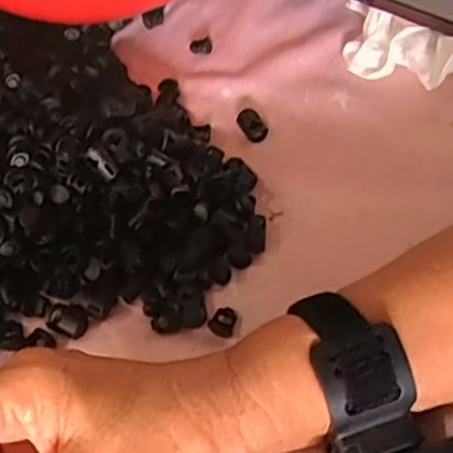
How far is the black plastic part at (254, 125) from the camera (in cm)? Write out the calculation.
Edge pixels: (241, 110), (262, 141)
Actual span: about 2.3 cm
Span in pixels = sqrt((262 - 241)^2 + (141 - 110)^2) = 37 px
Focal length: about 660 px
Depth = focal length * actual span / span in pixels = 660 * 2.3 / 37 = 41.0 cm
